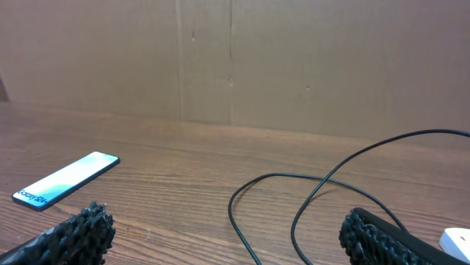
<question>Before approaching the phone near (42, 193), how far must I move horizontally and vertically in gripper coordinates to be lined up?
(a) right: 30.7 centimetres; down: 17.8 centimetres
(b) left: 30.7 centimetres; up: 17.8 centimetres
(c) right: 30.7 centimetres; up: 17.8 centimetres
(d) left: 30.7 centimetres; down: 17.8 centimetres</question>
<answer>(d)</answer>
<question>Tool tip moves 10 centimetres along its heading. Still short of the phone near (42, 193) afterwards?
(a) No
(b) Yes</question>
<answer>(b)</answer>
